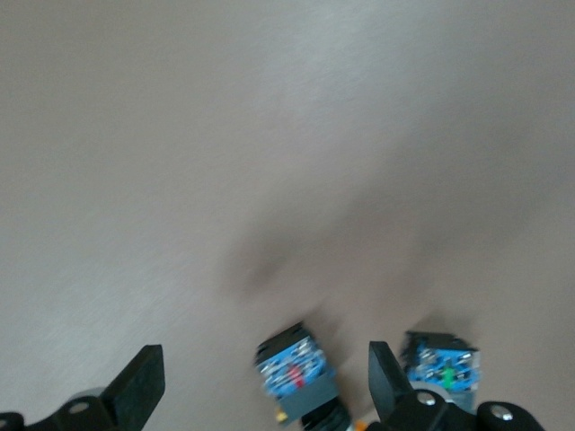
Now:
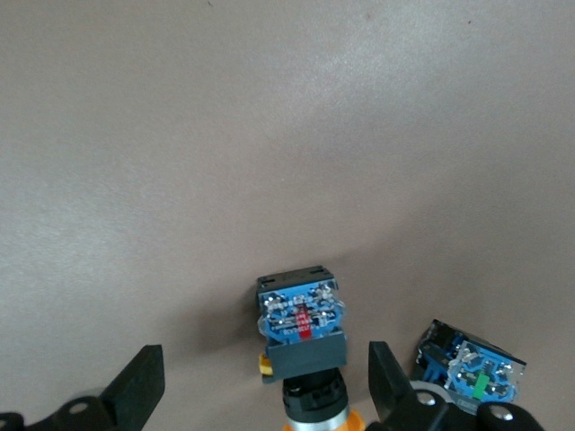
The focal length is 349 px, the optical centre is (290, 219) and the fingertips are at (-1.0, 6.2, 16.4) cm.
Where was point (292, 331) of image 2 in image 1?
[288, 385]
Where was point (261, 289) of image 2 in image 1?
[259, 359]
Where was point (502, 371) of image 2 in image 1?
[463, 361]
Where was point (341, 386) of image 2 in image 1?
[342, 410]
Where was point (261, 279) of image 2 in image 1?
[259, 348]
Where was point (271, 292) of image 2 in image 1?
[266, 361]
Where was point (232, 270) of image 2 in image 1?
[235, 349]
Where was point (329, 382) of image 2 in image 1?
[330, 411]
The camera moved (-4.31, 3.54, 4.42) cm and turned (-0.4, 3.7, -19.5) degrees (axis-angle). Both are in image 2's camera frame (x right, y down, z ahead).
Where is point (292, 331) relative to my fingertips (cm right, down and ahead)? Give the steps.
Same point in image 1: (288, 385)
Lens distortion: small
Without the rotation = (288, 385) rotated by (0.4, -3.7, 19.5) degrees = (211, 369)
Parallax in x = 211 - 292 = -81 px
Pixels from centre = 211 - 290 = -79 px
Depth = (focal length * move right - pixels from centre * move ahead) / parallax = (349 * (-4.31) - (-79) * 4.42) / (-81) = (-1504.19 - (-349.18)) / (-81) = -1155.01 / (-81) = 14.3 cm
Right of the camera = (x - centre x) * depth / focal length = (292 - 290) * 14.3 / 349 = 0.1 cm
Down from the camera = (y - centre y) * depth / focal length = (331 - 219) * 14.3 / 349 = 4.6 cm
From the fingertips = (right, down, depth) - fingertips = (0.1, 4.6, 14.3) - (-1.0, 6.2, 16.4) = (1.1, -1.6, -2.1) cm
Would the fingertips close on that exact spot? no
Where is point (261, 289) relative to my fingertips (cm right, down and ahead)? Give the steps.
Same point in image 1: (259, 359)
Lens distortion: small
Without the rotation = (259, 359) rotated by (0.4, -3.7, 19.5) degrees = (192, 336)
Parallax in x = 192 - 261 = -69 px
Pixels from centre = 192 - 290 = -98 px
Depth = (focal length * move right - pixels from centre * move ahead) / parallax = (349 * (-4.31) - (-98) * 4.42) / (-69) = (-1504.19 - (-433.16)) / (-69) = -1071.03 / (-69) = 15.5 cm
Right of the camera = (x - centre x) * depth / focal length = (261 - 290) * 15.5 / 349 = -1.3 cm
Down from the camera = (y - centre y) * depth / focal length = (289 - 219) * 15.5 / 349 = 3.1 cm
From the fingertips = (right, down, depth) - fingertips = (-1.3, 3.1, 15.5) - (-1.0, 6.2, 16.4) = (-0.3, -3.1, -0.9) cm
Would the fingertips close on that exact spot? no
